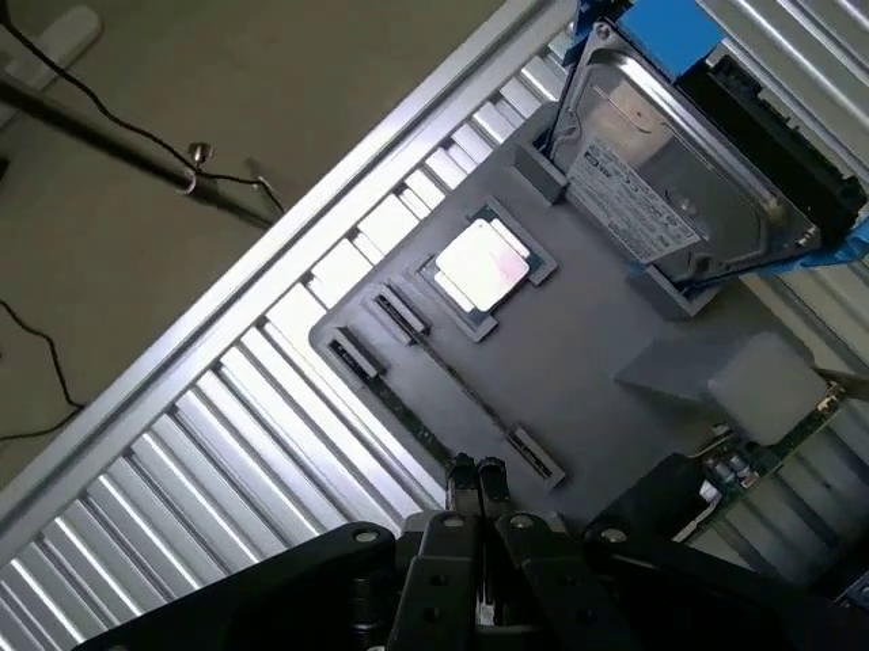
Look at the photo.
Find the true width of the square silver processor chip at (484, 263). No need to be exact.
5cm.
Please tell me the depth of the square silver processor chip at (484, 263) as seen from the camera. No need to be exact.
30cm.
